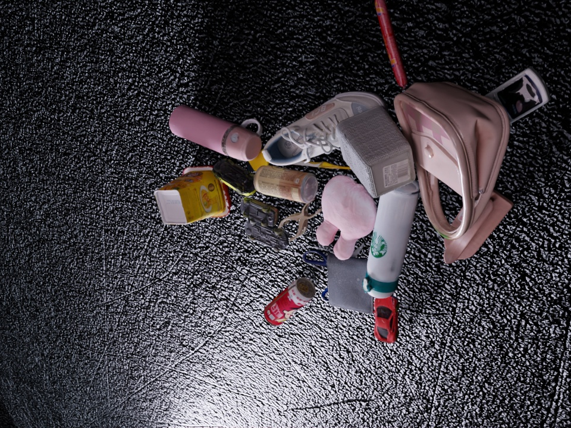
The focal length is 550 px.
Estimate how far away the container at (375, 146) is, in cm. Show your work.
Opposite edges: (358, 113), (393, 190)
Real size parallel to the image plane ≈ 13.5 cm
Apparent size = √((393 - 358)² + (190 - 113)²) = 85 px
Depth = focal length × real size / apparent size = 550 × 13.5 / 85 = 87.4 cm
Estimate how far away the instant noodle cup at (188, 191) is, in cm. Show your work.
Opposite edges: (154, 195), (229, 195)
Real size parallel to the image plane ≈ 15.9 cm
Apparent size = 229 - 154 = 75 px
Depth = focal length × real size / apparent size = 550 × 15.9 / 75 = 116.6 cm
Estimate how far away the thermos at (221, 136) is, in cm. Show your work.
Opposite edges: (169, 118), (260, 150)
Real size parallel to the image plane ≈ 19.5 cm
Apparent size = √((260 - 169)² + (150 - 118)²) = 96 px
Depth = focal length × real size / apparent size = 550 × 19.5 / 96 = 111.7 cm
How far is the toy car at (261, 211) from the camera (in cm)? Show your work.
Opposite edges: (240, 205), (277, 219)
Real size parallel to the image plane ≈ 8.3 cm
Apparent size = √((277 - 240)² + (219 - 205)²) = 40 px
Depth = focal length × real size / apparent size = 550 × 8.3 / 40 = 114.1 cm
